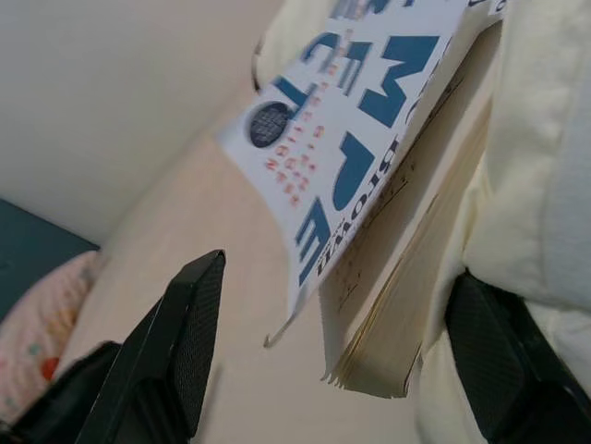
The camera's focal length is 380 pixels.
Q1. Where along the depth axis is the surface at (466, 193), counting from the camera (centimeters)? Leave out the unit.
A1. 8.6

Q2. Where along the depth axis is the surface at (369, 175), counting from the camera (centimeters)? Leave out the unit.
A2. 11.6

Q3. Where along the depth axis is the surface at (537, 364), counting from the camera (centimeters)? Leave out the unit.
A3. 6.5

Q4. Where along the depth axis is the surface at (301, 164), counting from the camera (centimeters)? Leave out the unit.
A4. 16.2

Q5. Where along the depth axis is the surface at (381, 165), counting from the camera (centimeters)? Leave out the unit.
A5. 11.3

